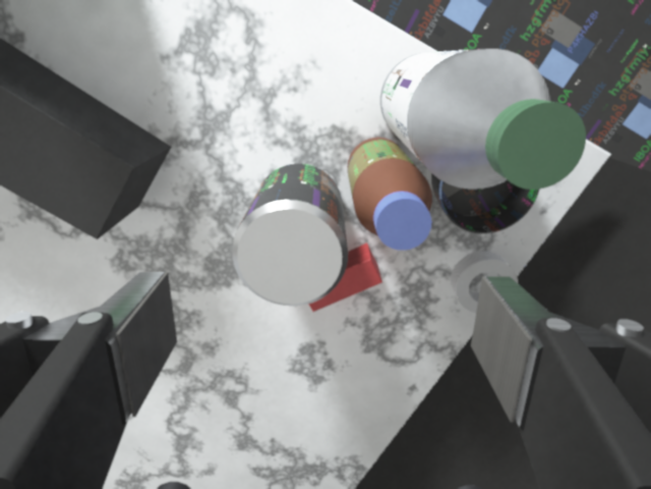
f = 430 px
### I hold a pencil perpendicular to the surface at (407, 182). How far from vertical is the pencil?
67 deg.

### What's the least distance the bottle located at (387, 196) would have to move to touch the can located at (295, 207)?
11 mm.

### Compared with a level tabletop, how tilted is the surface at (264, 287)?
0 deg.

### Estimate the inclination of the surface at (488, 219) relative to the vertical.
4 deg.

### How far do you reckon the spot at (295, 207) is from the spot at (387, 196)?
56 mm.

